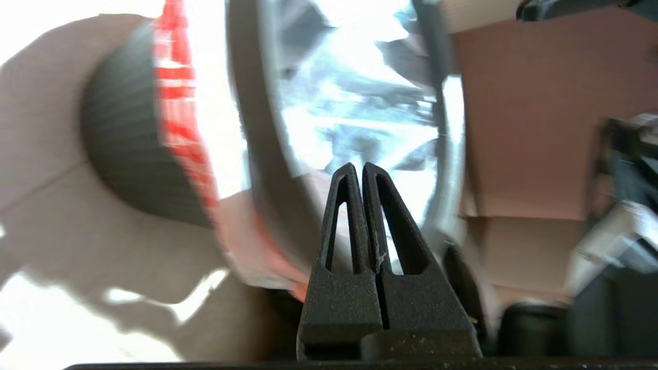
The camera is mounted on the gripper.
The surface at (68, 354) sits 312 mm from the camera.
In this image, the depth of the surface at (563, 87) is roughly 917 mm.
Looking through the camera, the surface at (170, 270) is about 389 mm away.
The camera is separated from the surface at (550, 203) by 1102 mm.
